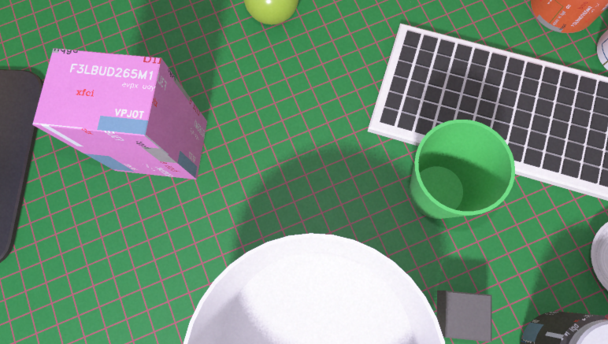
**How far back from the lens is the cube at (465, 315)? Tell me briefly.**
Close to 43.1 cm.

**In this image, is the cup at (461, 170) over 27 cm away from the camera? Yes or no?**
yes

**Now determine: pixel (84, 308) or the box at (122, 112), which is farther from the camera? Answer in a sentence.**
That's pixel (84, 308).

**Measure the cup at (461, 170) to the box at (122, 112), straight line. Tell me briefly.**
Looks like 32.3 cm.

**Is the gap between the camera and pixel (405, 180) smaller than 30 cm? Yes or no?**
no

